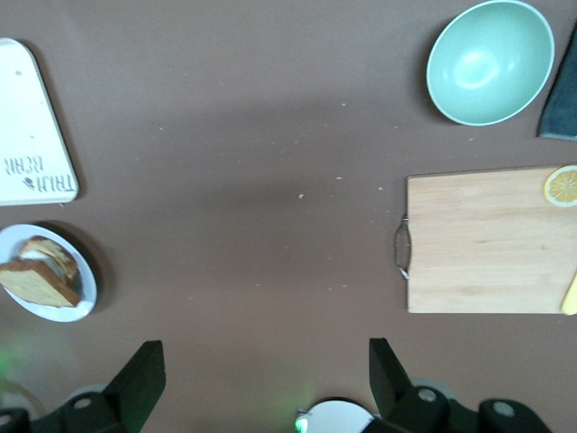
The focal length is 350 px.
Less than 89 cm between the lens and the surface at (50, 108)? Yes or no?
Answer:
yes
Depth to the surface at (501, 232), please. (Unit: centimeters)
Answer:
50.8 cm
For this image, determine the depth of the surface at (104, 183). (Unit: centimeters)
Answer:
61.1 cm
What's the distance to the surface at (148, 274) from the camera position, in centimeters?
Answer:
67.3 cm
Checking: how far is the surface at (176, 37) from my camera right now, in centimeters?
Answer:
49.5 cm
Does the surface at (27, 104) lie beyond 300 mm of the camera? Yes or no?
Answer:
yes
